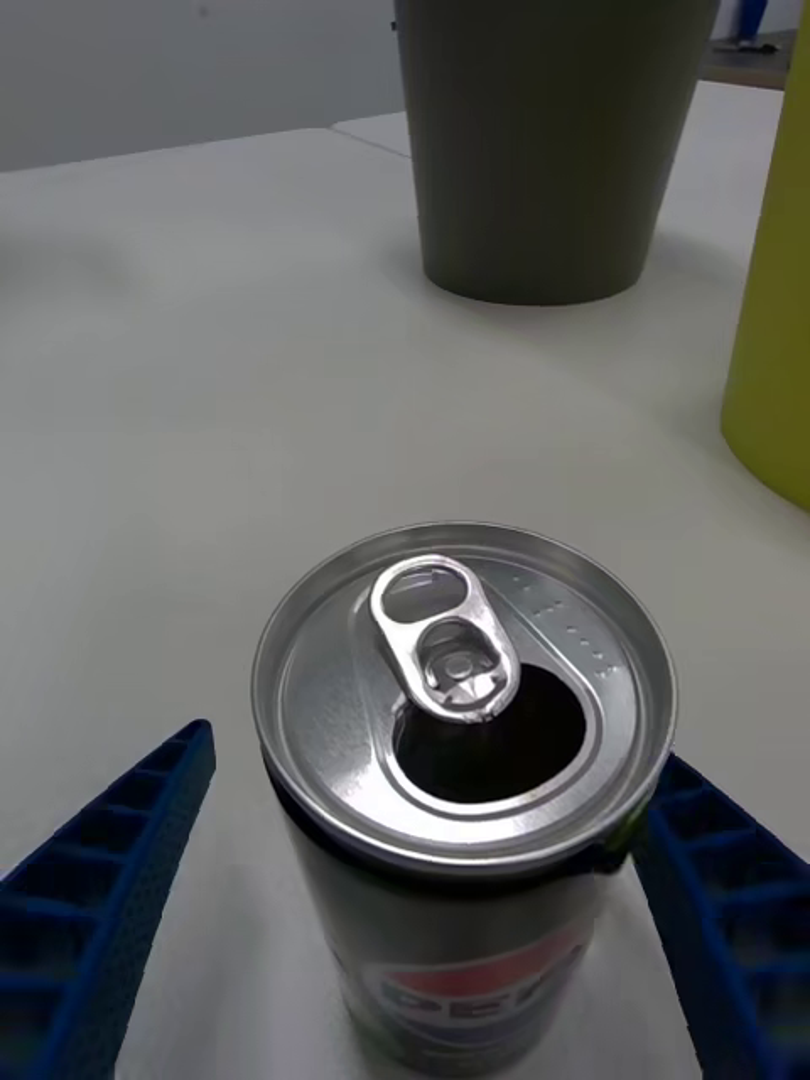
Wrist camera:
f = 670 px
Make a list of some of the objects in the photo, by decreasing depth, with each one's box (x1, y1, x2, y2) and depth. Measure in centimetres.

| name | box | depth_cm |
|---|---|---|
| dark green cup | [395, 0, 717, 304] | 35.2 |
| silver pepsi can | [253, 523, 675, 1077] | 7.7 |

